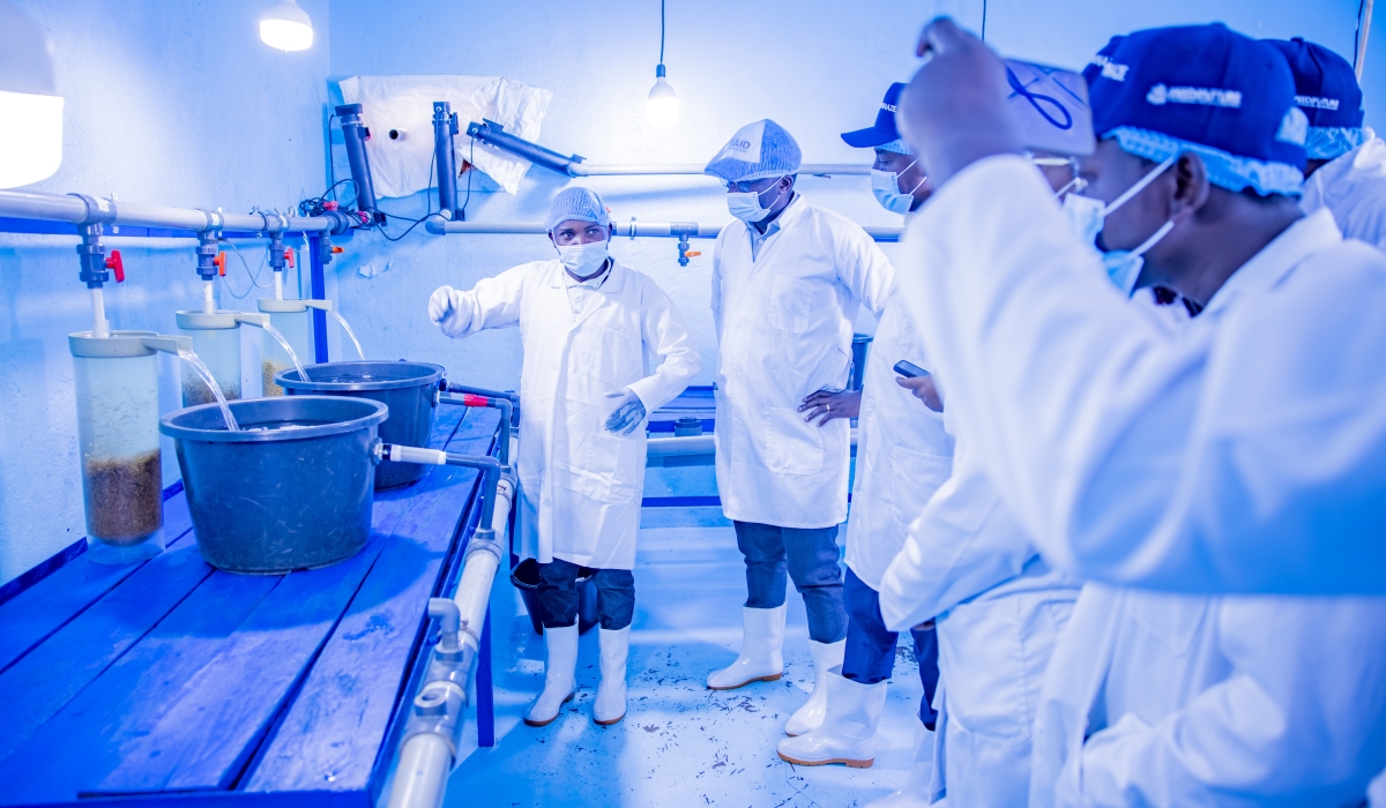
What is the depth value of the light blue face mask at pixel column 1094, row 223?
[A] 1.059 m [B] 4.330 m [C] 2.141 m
[A] 1.059 m
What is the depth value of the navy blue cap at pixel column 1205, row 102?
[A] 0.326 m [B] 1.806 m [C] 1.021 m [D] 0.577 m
[C] 1.021 m
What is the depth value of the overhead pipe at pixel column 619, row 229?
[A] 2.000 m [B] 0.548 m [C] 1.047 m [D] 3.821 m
[D] 3.821 m
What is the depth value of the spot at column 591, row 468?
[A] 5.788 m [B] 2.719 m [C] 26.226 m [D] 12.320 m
[B] 2.719 m
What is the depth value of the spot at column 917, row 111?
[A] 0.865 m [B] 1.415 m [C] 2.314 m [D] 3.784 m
[A] 0.865 m
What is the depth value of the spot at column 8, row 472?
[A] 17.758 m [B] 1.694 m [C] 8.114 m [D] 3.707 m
[B] 1.694 m
